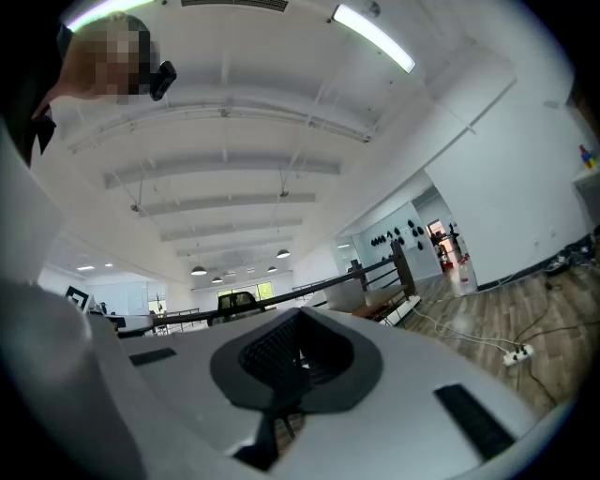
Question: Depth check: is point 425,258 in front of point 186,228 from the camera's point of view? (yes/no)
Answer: yes

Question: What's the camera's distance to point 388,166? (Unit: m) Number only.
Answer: 2.34

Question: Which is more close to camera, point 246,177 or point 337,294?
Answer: point 337,294

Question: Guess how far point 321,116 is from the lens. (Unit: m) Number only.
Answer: 1.91

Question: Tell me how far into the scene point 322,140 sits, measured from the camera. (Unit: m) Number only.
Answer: 2.62

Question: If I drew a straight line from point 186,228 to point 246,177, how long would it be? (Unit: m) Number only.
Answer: 3.04

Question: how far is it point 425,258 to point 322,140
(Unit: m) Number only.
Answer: 4.32

